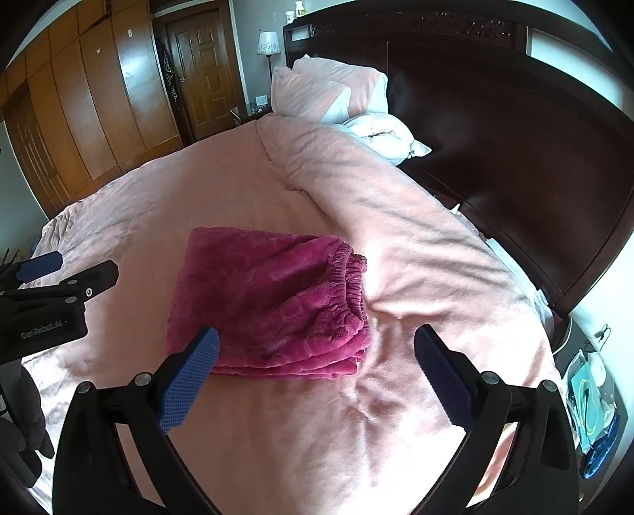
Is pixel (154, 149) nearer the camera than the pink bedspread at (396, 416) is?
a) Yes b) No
b) No
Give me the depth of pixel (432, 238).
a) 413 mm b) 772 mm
a) 413 mm
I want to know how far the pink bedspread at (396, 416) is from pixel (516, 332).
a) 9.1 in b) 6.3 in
a) 9.1 in
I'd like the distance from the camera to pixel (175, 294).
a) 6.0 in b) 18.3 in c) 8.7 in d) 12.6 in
d) 12.6 in
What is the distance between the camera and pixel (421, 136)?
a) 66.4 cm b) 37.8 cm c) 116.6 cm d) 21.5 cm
a) 66.4 cm
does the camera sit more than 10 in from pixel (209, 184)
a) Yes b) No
a) Yes
